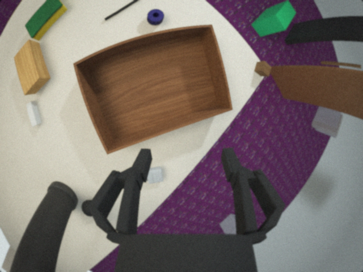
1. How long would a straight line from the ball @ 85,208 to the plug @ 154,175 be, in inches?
7.4 in.
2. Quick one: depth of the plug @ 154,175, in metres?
0.276 m.
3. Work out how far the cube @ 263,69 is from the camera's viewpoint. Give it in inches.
9.8 in.
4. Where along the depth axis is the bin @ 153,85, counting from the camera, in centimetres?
23.2 cm.
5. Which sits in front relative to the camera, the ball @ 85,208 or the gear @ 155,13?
The gear.
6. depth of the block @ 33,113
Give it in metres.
0.165 m.
